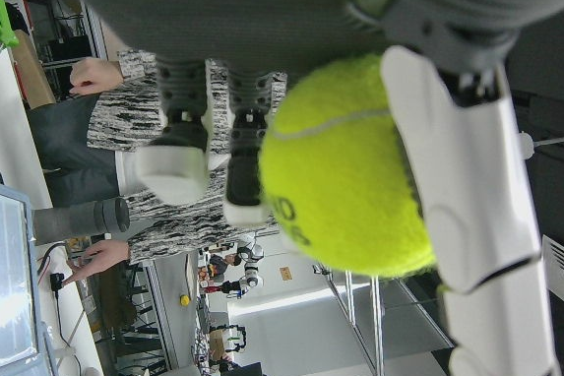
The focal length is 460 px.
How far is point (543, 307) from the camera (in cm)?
7.5
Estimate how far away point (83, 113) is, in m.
1.217
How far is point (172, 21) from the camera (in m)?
0.089
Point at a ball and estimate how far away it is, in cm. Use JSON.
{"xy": [340, 194], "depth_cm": 9.7}
